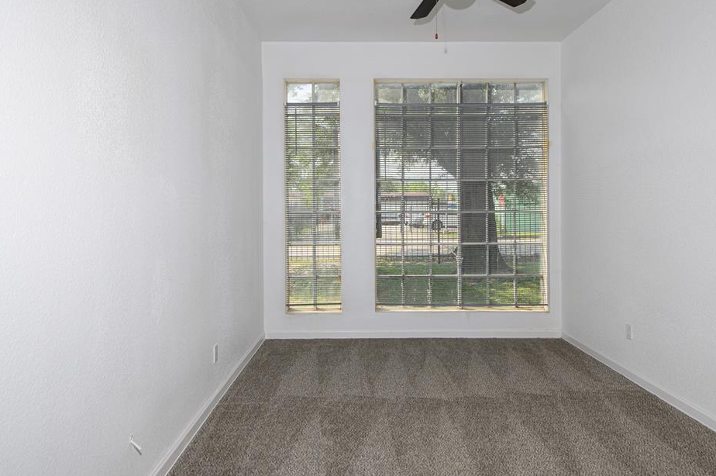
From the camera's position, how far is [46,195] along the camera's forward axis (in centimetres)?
123

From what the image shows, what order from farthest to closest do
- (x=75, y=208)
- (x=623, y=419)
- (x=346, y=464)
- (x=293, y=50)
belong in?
(x=293, y=50) → (x=623, y=419) → (x=346, y=464) → (x=75, y=208)

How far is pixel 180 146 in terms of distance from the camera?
215 cm

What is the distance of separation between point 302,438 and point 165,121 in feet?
5.78

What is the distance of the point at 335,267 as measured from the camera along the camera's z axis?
13.6 ft

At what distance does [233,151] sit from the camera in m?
3.10

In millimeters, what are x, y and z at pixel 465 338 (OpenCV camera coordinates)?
(1034, 963, 4066)

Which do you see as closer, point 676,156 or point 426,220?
point 676,156

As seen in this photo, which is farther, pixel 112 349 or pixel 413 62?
pixel 413 62

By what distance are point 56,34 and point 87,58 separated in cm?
14

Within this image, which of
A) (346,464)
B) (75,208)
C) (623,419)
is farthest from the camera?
(623,419)

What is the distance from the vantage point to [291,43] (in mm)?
4002

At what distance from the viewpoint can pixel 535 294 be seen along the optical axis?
13.6 feet

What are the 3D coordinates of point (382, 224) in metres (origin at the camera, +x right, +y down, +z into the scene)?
(0.24, -0.14, 4.14)

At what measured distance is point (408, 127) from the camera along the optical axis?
4095 mm

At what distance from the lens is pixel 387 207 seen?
4132 millimetres

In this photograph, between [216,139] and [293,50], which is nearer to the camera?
[216,139]

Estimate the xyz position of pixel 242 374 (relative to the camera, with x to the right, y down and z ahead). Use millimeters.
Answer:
(-865, 1021, 3162)

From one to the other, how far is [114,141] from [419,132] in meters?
3.03

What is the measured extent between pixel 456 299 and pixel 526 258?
2.62ft

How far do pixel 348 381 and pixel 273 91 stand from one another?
8.95 feet

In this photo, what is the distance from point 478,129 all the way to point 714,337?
252 centimetres

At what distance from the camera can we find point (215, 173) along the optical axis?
2707 mm
